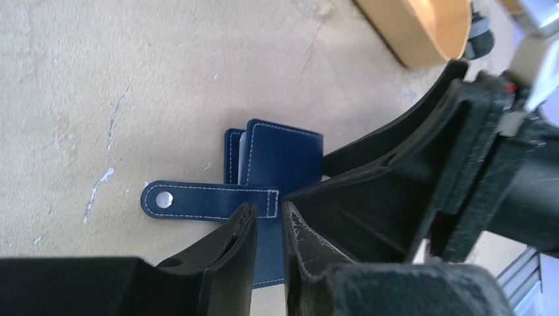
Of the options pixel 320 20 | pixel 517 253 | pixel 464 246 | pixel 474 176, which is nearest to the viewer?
pixel 474 176

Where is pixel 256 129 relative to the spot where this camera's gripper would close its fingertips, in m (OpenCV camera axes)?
(-0.009, -0.044, 0.026)

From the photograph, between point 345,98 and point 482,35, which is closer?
point 345,98

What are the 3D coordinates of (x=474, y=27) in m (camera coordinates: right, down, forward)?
(0.237, -0.165, 0.347)

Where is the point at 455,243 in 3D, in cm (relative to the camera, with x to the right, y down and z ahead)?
(8.2, 3.9, 13.4)

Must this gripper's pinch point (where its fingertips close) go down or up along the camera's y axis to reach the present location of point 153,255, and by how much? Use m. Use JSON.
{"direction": "down", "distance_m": 0.030}

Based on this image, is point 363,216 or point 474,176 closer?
point 474,176

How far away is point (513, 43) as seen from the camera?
19.71 inches

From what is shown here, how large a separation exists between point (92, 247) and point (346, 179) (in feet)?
0.45

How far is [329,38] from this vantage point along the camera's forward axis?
24.4cm

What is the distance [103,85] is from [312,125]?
14.6 centimetres

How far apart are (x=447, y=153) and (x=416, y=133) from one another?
0.01 meters

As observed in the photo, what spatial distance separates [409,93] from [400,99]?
19mm

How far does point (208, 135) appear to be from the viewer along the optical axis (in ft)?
0.60

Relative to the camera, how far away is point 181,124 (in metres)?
0.17

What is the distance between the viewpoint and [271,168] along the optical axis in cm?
18.3

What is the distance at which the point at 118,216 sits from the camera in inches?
6.02

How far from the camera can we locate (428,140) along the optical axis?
11.2 cm

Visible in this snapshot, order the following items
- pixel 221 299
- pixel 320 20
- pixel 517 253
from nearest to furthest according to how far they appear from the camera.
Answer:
pixel 221 299 < pixel 320 20 < pixel 517 253

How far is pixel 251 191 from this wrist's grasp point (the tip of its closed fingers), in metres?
0.03

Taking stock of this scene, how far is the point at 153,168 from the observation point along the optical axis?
163mm

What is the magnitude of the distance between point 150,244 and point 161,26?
12.8 centimetres

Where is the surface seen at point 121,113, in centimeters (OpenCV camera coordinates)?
(-8.9, -2.6, 15.4)

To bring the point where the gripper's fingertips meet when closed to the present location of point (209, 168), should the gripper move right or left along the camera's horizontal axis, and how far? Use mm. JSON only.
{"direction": "left", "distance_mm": 40}

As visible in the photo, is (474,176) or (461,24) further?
(461,24)

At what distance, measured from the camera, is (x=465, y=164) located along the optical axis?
10.9 cm

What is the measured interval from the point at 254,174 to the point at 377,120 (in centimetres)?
15.9
